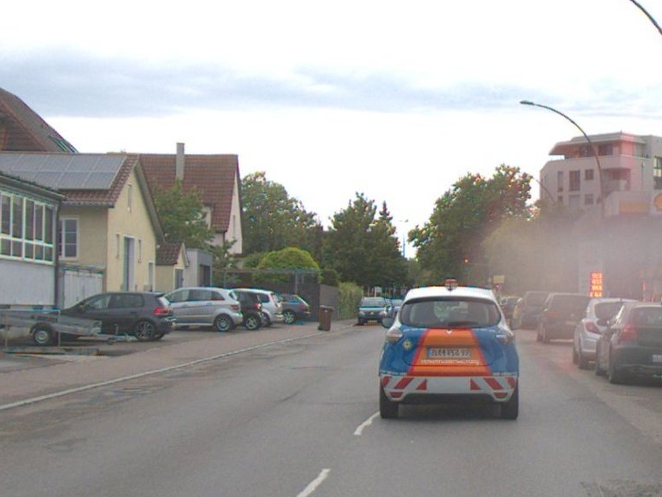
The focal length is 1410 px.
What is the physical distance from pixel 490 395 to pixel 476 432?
108 centimetres

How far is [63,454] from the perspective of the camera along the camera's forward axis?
14187mm

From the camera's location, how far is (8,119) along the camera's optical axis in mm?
76431

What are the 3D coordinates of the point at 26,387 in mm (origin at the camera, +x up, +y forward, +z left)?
(-2156, 23610, 4908)

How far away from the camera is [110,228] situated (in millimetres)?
53763

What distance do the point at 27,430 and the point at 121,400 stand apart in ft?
14.8

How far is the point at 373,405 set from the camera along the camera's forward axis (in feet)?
62.6

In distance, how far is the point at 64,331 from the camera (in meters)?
41.5

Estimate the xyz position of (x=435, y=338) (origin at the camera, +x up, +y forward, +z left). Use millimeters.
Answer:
(-997, 16273, -1206)

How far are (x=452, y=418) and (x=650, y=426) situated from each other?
7.90ft

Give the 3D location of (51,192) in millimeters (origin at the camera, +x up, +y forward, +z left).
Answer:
(1689, 46544, 8841)

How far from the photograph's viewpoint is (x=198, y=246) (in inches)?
3172

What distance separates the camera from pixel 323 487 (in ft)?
36.0

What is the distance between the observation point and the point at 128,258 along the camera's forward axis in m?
58.4

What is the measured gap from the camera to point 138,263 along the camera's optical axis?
58.6 metres
